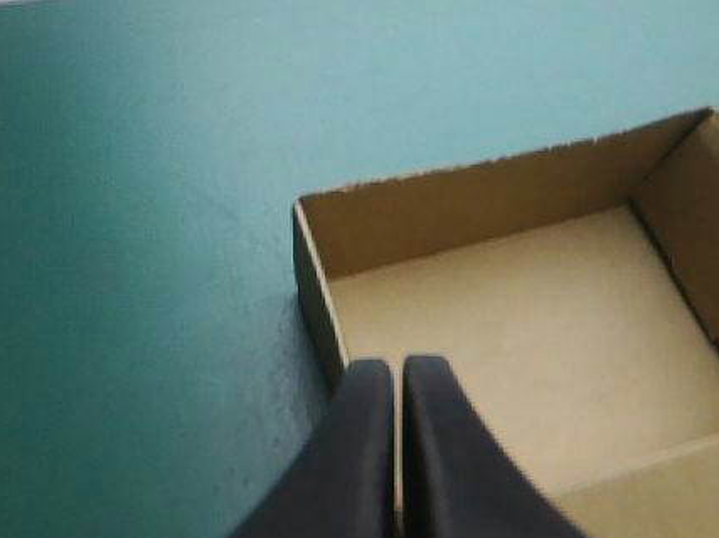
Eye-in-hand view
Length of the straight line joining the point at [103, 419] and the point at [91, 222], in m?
0.148 m

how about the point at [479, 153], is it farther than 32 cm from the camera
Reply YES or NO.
YES

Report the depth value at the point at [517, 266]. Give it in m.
0.577 m

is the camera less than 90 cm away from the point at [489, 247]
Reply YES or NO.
YES

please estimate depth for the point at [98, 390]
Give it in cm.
53.0 cm

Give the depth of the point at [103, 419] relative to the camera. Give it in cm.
52.0 cm

